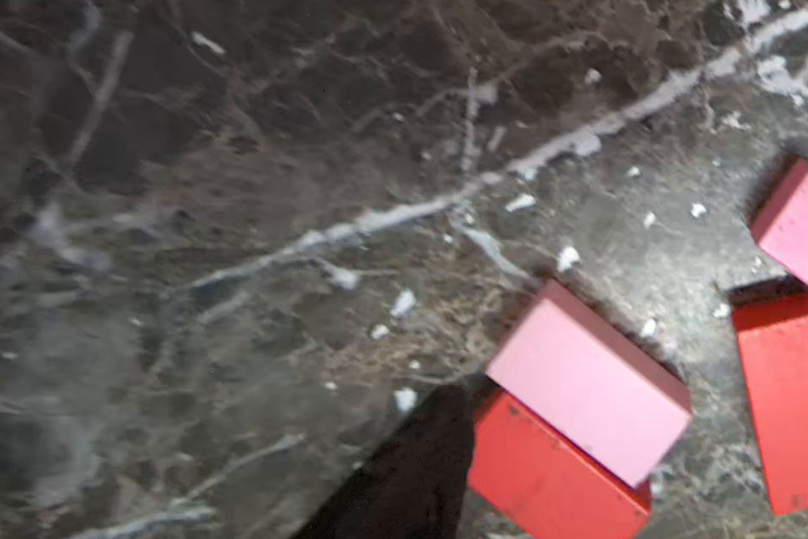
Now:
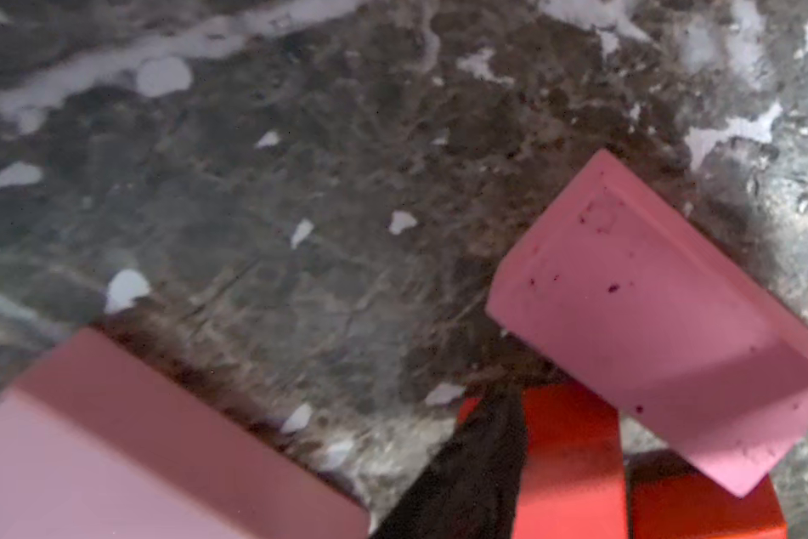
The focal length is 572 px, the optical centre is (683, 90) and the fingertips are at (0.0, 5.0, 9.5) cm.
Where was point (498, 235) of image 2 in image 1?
[746, 213]
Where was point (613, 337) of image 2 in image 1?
out of view
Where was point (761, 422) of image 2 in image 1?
out of view
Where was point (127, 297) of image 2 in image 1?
[568, 262]
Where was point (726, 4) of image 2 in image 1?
out of view
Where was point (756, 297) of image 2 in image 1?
out of view
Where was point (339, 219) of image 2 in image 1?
[667, 211]
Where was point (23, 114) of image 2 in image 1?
[527, 170]
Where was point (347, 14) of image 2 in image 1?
[670, 103]
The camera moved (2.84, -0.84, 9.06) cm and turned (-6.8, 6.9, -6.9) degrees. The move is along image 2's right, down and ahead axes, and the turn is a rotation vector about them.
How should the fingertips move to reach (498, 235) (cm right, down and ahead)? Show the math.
In image 1: (746, 213)
Lens distortion: small
With the camera's turn undone = (746, 213) rotated by (6.8, -6.9, 6.9) degrees = (666, 145)
Shift in x = 666 - 498 = 168 px
Pixels from centre = 666 - 683 = -17 px
Depth = (focal length × move right - pixels from centre × move ahead) / shift = (572 × 2.84 - (-17) × 9.06) / 168 = (1624.48 - (-154.02)) / 168 = 1778.5 / 168 = 10.6 cm
Right of the camera ≈ -3.4 cm
Down from the camera ≈ 2.5 cm
Offset = (right, down, depth) - fingertips = (-3.4, 2.5, 10.6) - (0.0, 5.0, 9.5) = (-3.4, -2.5, 1.1) cm
Between the fingers? no
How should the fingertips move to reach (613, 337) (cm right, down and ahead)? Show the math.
In image 1: out of view, so can't triangulate
Depth by eye ≈ 9.6 cm
Right of the camera ≈ -1.2 cm
Down from the camera ≈ 3.9 cm
Offset = (right, down, depth) - fingertips = (-1.2, 3.9, 9.6) - (0.0, 5.0, 9.5) = (-1.2, -1.1, 0.1) cm
Between the fingers? maybe
